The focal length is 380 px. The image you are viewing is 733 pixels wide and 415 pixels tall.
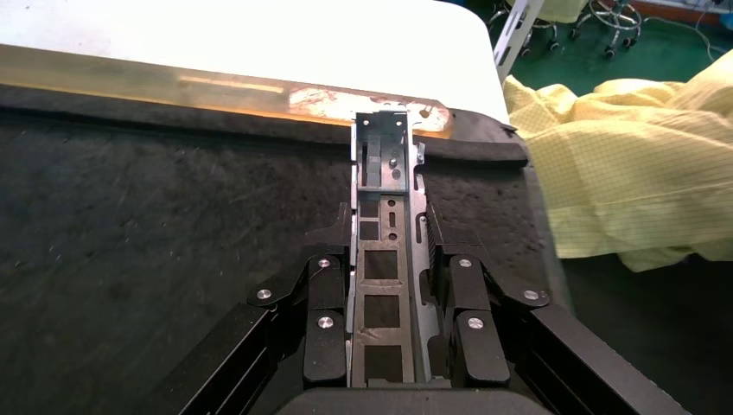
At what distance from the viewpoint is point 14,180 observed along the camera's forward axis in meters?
0.24

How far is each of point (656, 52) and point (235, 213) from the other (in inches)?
110.86

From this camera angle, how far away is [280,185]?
0.27 metres

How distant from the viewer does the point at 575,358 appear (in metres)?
0.08

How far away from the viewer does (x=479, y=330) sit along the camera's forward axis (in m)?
0.09

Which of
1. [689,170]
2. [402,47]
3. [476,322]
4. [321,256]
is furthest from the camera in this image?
[402,47]

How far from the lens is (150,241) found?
234mm

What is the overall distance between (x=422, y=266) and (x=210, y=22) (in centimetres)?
36.6

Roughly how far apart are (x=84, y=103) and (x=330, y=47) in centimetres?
22.3

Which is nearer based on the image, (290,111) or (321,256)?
(321,256)

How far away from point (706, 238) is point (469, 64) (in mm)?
278

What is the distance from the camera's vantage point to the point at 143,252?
0.23 m

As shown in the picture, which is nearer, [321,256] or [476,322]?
[476,322]

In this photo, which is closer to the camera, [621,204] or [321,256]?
[321,256]

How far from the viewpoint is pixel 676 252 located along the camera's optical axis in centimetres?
35.1

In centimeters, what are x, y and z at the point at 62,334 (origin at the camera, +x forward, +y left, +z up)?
(20.0, 16.4, -6.6)

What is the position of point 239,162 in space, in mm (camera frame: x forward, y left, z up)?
(276, 95, 36)

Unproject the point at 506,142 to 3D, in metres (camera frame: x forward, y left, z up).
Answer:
(0.346, -0.127, 0.064)

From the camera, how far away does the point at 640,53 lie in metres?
2.17

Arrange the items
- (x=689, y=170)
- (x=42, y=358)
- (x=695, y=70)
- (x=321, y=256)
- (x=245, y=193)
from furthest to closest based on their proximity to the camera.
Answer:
(x=695, y=70)
(x=689, y=170)
(x=245, y=193)
(x=42, y=358)
(x=321, y=256)

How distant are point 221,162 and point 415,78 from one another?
215 mm

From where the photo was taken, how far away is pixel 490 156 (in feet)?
1.01

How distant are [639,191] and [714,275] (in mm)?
154
